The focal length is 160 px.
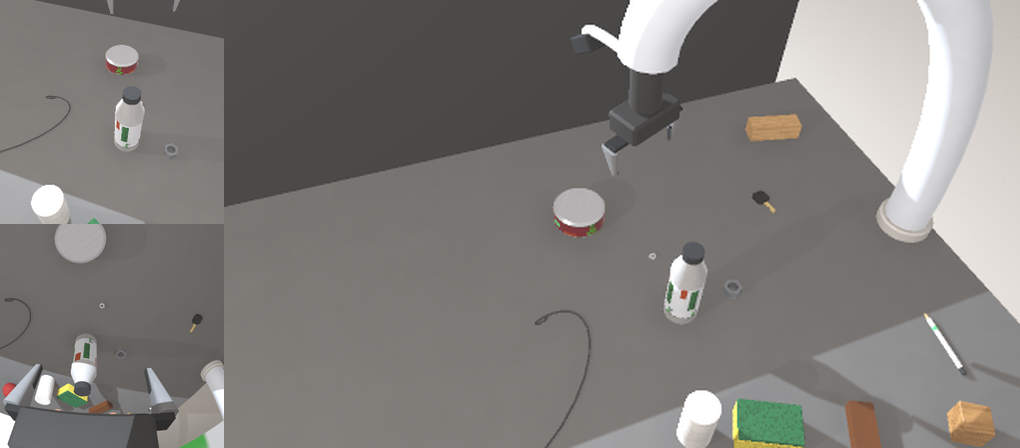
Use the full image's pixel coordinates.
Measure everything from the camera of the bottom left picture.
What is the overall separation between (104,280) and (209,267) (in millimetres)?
238

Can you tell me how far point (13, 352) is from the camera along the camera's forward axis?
1.300 feet

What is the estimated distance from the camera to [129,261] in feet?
0.950

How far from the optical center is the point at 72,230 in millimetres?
218

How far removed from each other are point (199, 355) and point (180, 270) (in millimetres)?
273

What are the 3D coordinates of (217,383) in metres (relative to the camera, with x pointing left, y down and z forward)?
(-0.330, 0.144, 0.424)

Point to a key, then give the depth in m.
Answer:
[196, 321], 0.377 m

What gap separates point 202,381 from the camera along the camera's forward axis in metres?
0.541

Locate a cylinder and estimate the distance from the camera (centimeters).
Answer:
[44,390], 41.0 centimeters

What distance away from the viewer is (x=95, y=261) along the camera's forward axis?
0.285 meters

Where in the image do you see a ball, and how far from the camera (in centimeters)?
(8, 389), 43.4 centimeters

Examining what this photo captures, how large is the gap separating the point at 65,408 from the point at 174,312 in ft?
1.681

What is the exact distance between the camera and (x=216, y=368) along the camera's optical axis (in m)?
0.462

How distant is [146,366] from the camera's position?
1.506 ft

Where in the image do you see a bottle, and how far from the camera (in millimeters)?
(84, 364), 299 millimeters

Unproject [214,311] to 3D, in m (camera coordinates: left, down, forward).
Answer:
(-0.268, -0.062, 0.368)

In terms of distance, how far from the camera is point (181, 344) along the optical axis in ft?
1.384

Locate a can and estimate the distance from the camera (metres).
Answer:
(80, 238), 0.228 metres

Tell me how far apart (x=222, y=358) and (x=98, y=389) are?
0.435 m

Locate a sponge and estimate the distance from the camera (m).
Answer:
(70,396), 0.468 m
